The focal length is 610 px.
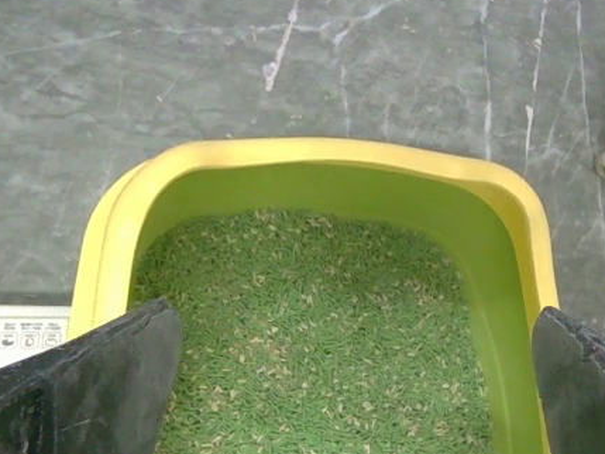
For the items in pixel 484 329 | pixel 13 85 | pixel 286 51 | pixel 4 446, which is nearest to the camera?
pixel 4 446

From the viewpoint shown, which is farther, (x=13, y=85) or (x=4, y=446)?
(x=13, y=85)

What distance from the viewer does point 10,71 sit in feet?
1.54

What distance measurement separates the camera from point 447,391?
1.362 feet

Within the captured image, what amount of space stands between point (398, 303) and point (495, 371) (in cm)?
8.5

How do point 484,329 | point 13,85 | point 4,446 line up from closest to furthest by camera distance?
1. point 4,446
2. point 484,329
3. point 13,85

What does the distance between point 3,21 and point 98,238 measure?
22.9 centimetres

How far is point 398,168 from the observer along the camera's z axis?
0.34 meters

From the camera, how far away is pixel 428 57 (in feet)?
1.73

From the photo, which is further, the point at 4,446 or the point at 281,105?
the point at 281,105

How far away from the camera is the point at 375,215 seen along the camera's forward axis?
450 mm

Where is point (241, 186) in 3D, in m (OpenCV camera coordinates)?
(-0.037, -0.025, 0.393)

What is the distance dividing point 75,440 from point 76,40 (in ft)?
1.44

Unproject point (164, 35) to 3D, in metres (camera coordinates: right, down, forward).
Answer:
(-0.106, -0.149, 0.495)

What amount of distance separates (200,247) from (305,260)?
7.2 centimetres

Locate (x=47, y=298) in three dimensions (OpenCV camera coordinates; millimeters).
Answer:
(-168, 48, 427)

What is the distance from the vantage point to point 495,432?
1.346ft

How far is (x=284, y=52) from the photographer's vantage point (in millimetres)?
507

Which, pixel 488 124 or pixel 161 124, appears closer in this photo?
pixel 161 124

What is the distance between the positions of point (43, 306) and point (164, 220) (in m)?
0.09

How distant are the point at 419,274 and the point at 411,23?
23.3 cm

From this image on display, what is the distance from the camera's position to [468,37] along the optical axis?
21.23 inches

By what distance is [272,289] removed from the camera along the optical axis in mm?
423
